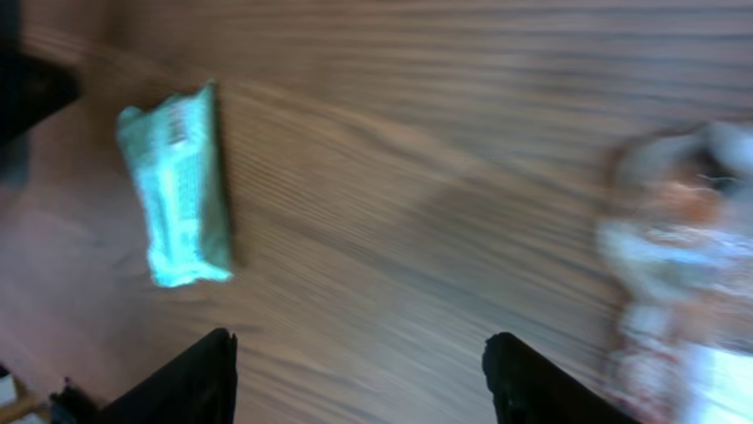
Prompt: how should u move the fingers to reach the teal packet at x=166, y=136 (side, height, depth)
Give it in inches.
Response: left by 5, then up by 1, then forward by 7

